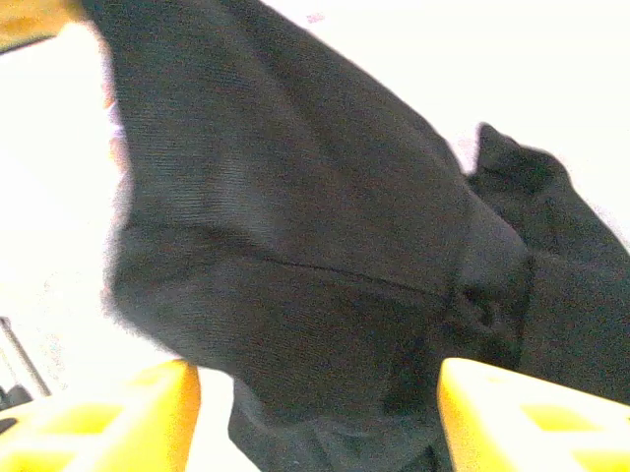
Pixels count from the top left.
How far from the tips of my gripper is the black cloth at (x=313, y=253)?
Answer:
About 3.3 centimetres
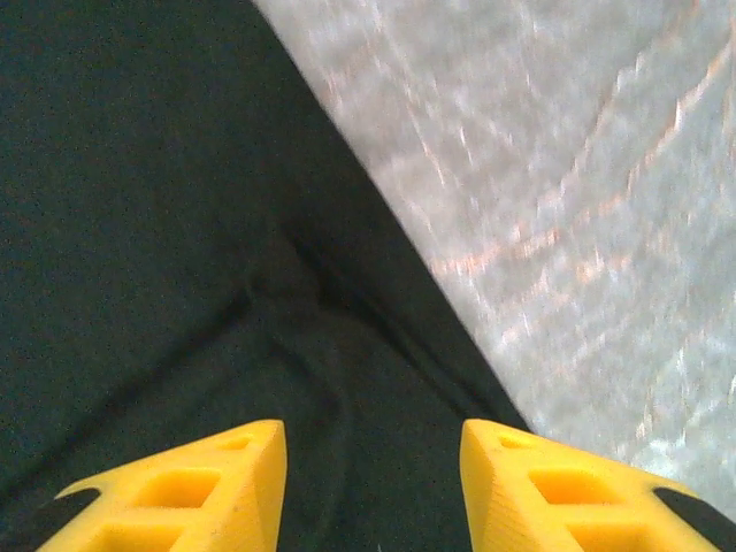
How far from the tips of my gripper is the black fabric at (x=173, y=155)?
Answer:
About 10.9 centimetres
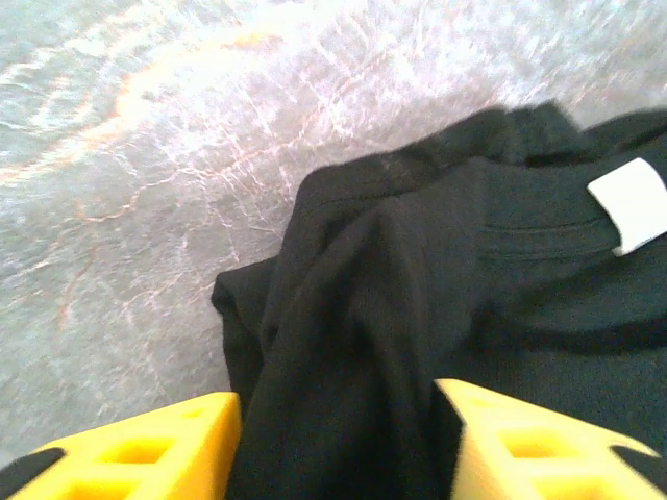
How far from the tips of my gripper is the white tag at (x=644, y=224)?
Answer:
About 14.6 centimetres
